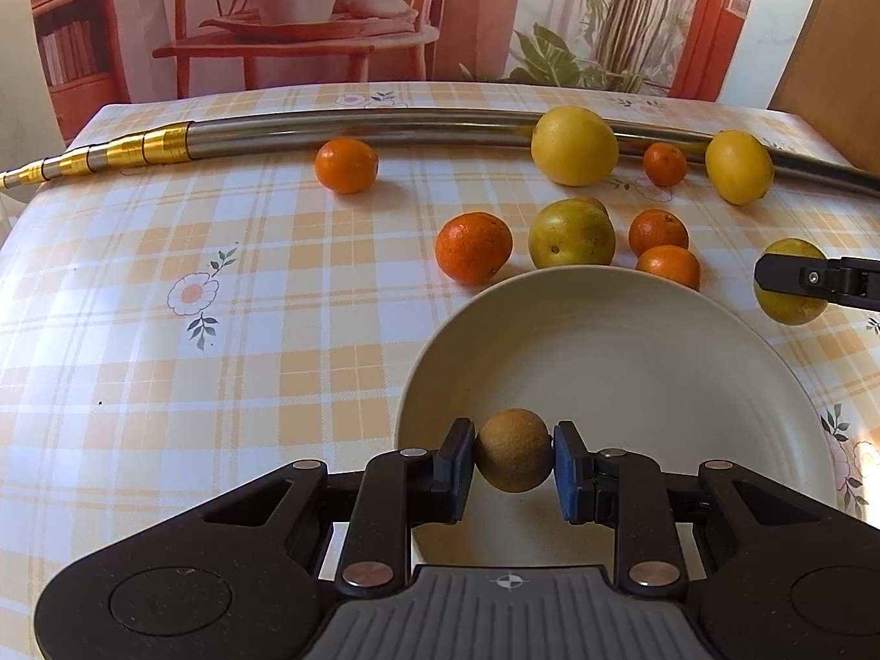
**Question:** Which of the deep orange mandarin seen at column 472, row 246 or the small round brown fruit seen at column 513, row 449 leaves more empty space between itself and the bottom of the image?
**Answer:** The deep orange mandarin

**Question:** Going from the bottom of the image toward the top, which do you get to later: the deep orange mandarin seen at column 472, row 246 or the small round brown fruit seen at column 513, row 449?
**Answer:** The deep orange mandarin

